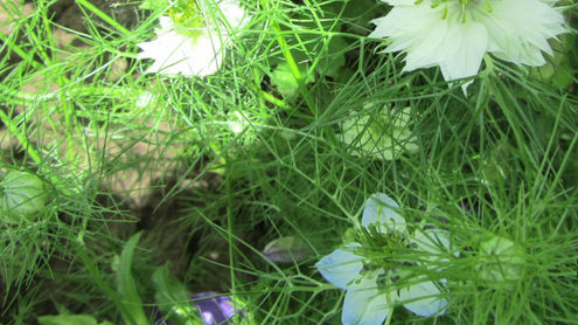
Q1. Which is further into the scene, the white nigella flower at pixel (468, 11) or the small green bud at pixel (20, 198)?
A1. small green bud

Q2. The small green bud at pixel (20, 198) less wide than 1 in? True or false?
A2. true

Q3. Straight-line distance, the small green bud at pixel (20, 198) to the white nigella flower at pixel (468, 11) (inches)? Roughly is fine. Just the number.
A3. 5

